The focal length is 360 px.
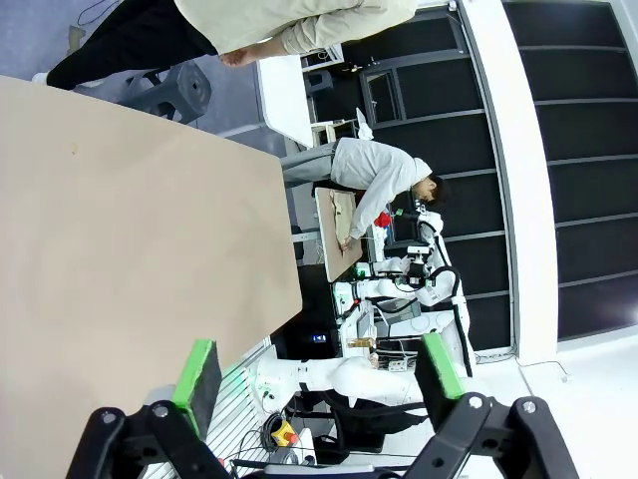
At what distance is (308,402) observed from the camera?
2983 millimetres

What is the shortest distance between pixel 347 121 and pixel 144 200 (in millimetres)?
4446

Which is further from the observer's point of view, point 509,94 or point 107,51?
point 509,94

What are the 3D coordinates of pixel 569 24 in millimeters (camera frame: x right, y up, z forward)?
(3795, 3352, 3700)

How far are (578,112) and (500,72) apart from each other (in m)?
1.28

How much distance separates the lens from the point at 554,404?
3158 mm

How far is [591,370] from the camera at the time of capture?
348.5cm

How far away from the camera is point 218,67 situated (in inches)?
103.88

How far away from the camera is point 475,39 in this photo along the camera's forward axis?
163.67 inches

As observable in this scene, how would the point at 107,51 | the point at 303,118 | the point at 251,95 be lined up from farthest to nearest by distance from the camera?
1. the point at 251,95
2. the point at 303,118
3. the point at 107,51

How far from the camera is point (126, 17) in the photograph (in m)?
0.94

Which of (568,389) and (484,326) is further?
(484,326)

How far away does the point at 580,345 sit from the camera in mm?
4139

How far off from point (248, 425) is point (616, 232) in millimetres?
5390

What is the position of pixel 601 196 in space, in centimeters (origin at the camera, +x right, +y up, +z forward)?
(400.9, 72.7, 394.2)

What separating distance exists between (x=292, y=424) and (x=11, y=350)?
10.610 feet

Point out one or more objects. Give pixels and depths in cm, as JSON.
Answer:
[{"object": "tan table", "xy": [131, 230], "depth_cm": 60.5}]

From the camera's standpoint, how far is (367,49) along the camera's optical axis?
4840mm
